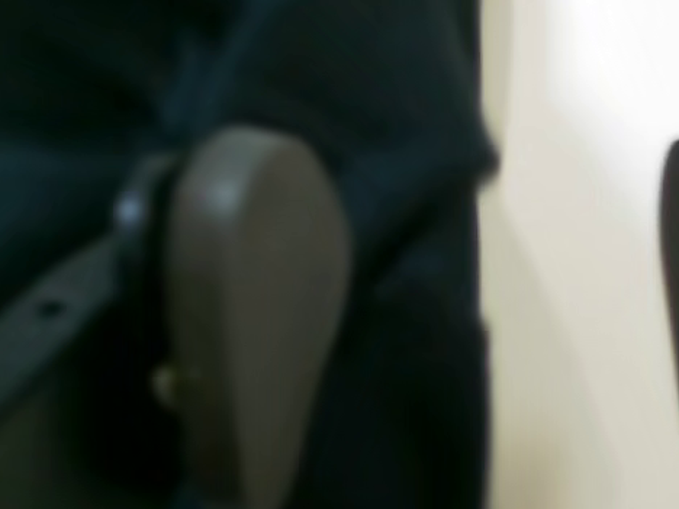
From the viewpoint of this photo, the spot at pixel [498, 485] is 175 millimetres away.
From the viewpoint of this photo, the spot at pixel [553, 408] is 176 millimetres away.
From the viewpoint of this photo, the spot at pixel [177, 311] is 83 millimetres away.
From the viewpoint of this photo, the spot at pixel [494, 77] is 203 millimetres away.
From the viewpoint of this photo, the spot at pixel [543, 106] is 196 millimetres away.
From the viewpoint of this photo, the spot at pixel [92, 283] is 88 millimetres away.
